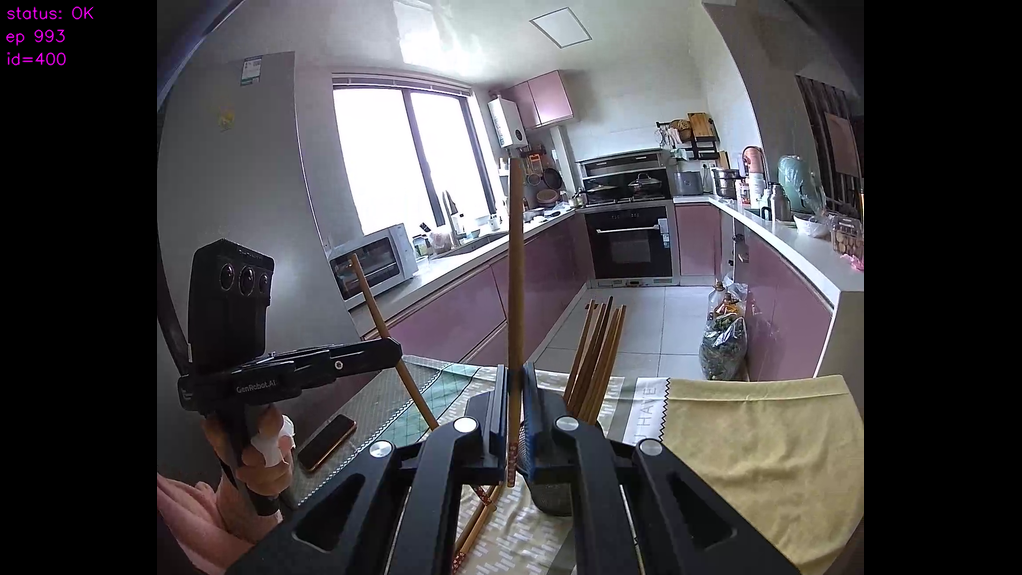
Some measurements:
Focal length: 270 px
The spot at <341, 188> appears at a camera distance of 1.1 m.
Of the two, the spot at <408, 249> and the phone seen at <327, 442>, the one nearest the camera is the phone seen at <327, 442>.
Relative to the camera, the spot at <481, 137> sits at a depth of 2.2 m.
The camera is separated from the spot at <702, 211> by 1.7 m.
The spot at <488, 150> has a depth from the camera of 2.2 m.
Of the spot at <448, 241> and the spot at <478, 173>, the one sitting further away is the spot at <478, 173>.
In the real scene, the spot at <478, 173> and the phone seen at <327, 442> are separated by 2.4 m, point to point.
